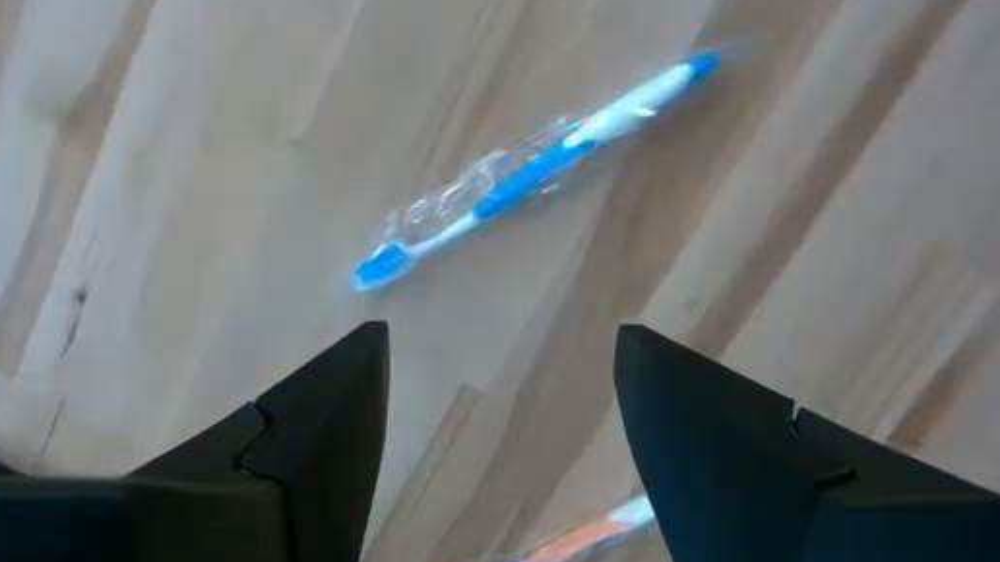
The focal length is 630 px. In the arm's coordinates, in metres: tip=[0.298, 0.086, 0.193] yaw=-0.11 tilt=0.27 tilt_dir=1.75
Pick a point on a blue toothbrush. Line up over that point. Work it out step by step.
Blue toothbrush: at (530, 181)
Going straight down, the gripper lands at: (500, 257)
Gap right in the image ~ 0.012 m
Gap up in the image ~ 0.036 m
Image right, in the arm's axes = (cos(yaw), sin(yaw)) = (cos(-0.11), sin(-0.11)) = (0.994, -0.110)
Image up, in the arm's axes = (-sin(yaw), cos(yaw)) = (0.110, 0.994)
Move = gap right * image right + gap up * image up = 0.012 * (0.994, -0.110) + 0.036 * (0.110, 0.994) = (0.016, 0.034) m
Target = tip + move = (0.298, 0.086) + (0.016, 0.034) = (0.314, 0.120) m
Length of the move = sqrt(0.016**2 + 0.034**2) = 0.038 m
Already lined up (within 0.02 m)? 0.038 >= 0.02, so no
